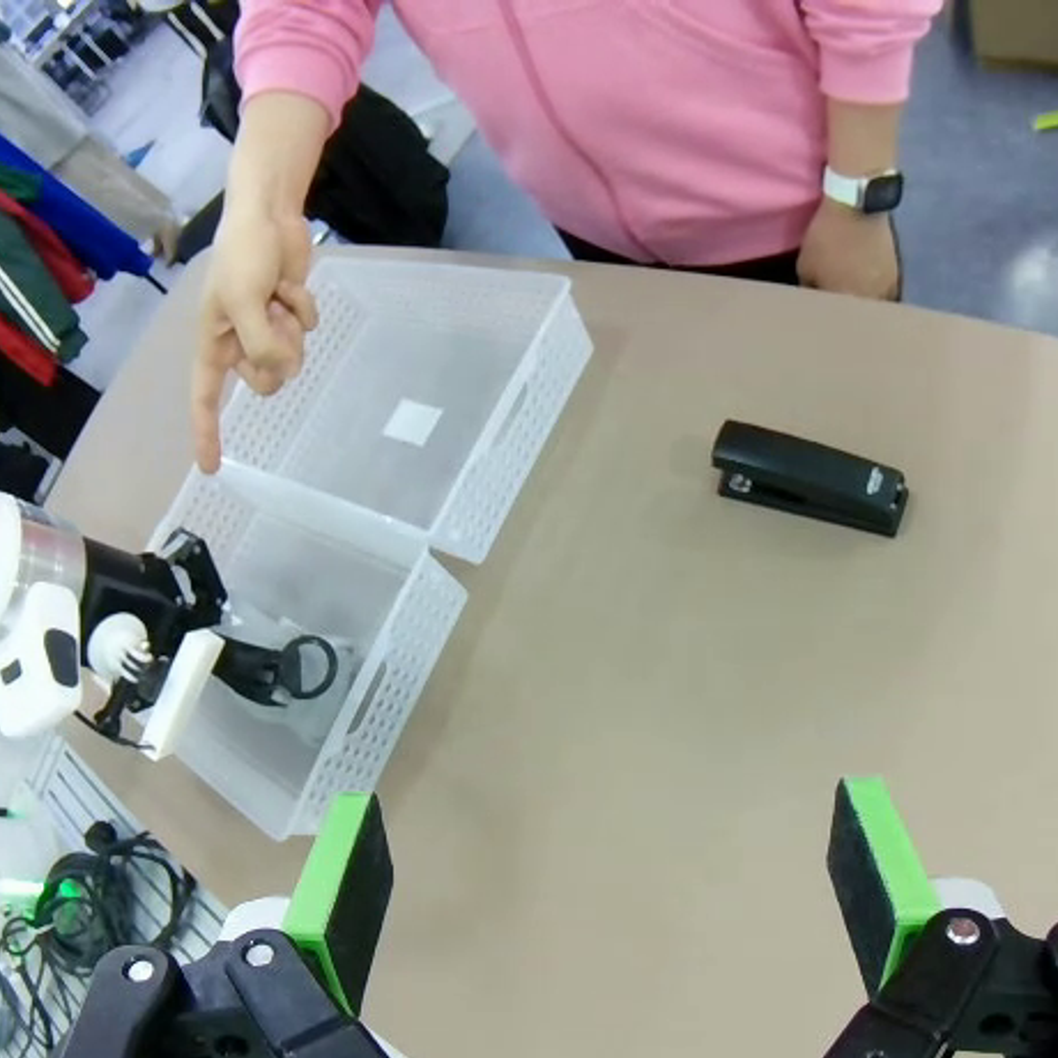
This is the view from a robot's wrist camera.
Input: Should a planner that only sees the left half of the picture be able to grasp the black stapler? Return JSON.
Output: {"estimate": "no"}
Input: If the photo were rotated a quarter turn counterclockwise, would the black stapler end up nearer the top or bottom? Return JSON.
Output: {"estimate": "top"}
